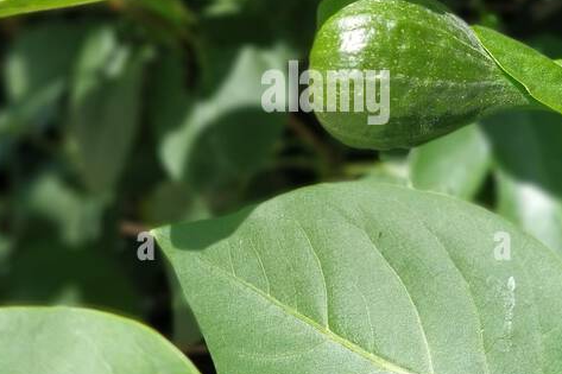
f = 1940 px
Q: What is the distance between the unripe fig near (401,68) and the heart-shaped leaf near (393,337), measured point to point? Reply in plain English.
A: The distance of the unripe fig near (401,68) from the heart-shaped leaf near (393,337) is about 46 mm.
